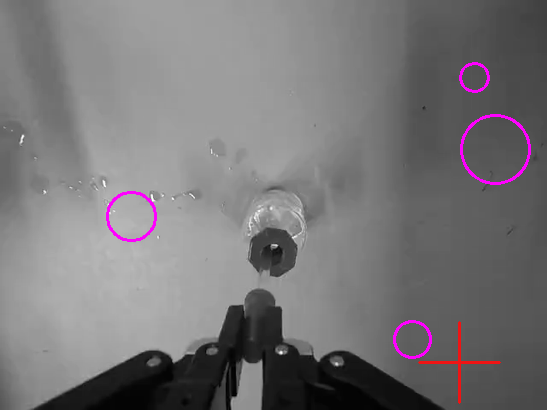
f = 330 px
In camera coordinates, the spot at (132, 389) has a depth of 9.3 cm.
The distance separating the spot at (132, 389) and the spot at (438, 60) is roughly 33.5 cm.
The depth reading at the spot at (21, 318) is 39.1 cm.
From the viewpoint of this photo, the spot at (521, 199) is 32.6 cm away.
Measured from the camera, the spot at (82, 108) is 32.6 cm away.
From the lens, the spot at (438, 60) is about 29.8 cm away.
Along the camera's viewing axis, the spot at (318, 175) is 33.0 cm out.
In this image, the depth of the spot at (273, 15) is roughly 29.7 cm.
